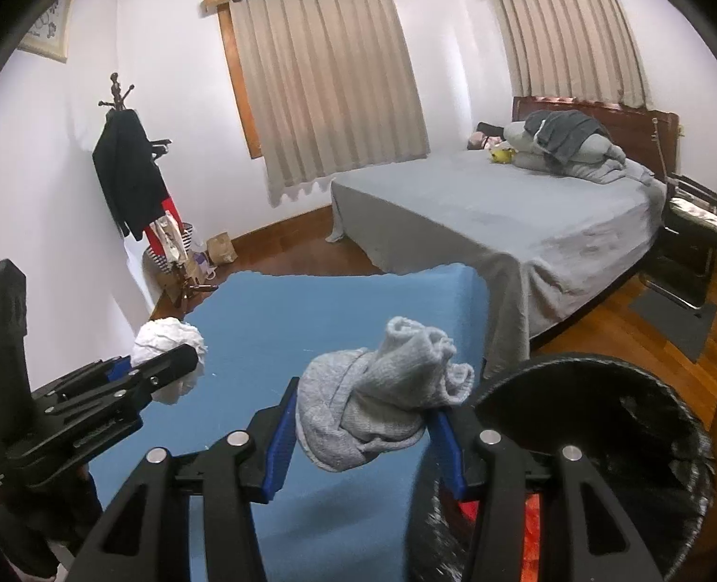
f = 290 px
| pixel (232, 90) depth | 1.85m |
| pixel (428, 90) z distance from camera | 2.40m |
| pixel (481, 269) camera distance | 0.78m |
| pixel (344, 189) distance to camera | 1.84m |
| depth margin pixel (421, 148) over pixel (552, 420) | 2.32m |
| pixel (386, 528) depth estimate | 0.19m |
